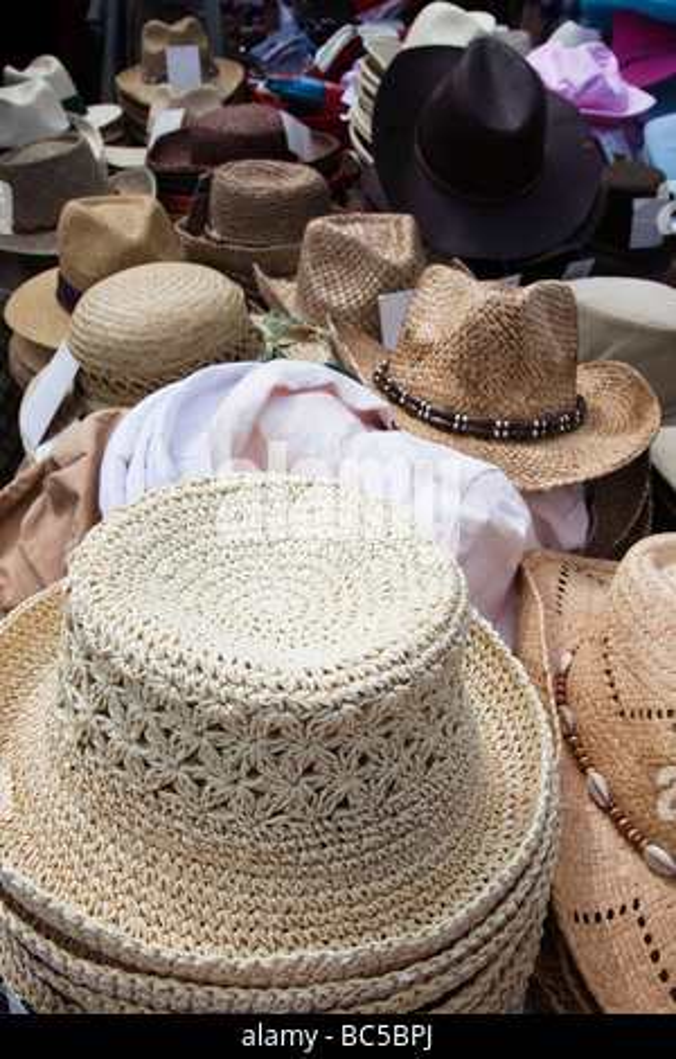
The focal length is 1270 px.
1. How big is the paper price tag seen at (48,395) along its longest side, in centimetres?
8.8 cm
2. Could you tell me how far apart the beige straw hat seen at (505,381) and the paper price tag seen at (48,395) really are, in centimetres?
40.2 cm
